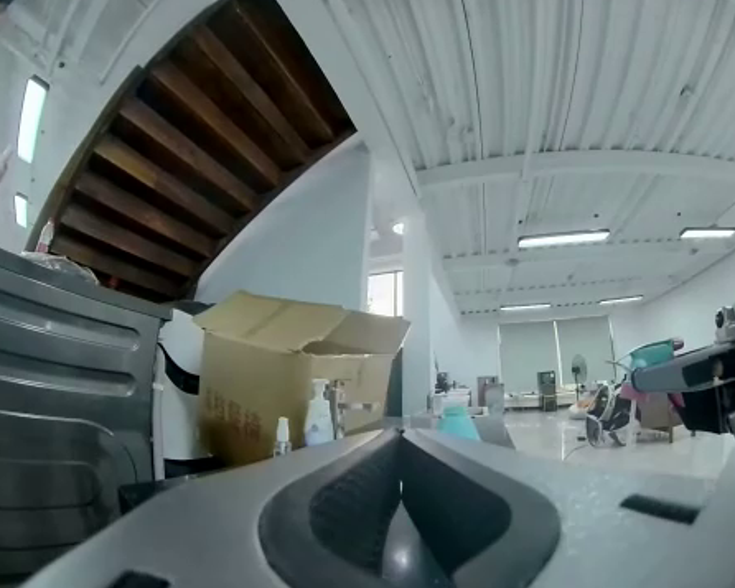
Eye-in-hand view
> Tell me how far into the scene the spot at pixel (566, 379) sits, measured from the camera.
3.68 m
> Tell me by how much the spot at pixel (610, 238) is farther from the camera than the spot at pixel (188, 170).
1.19 m
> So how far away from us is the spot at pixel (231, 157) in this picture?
1.50 m
